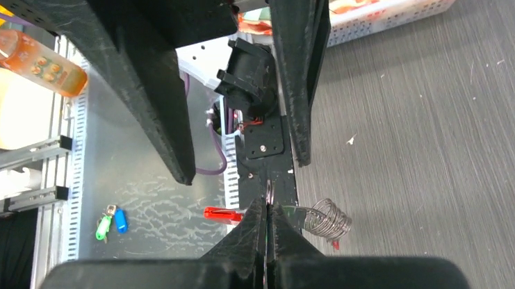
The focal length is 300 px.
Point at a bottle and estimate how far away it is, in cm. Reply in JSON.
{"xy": [18, 52], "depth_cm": 56.7}
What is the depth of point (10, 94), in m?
1.40
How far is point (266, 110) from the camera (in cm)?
51.5
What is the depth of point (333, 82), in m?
0.52
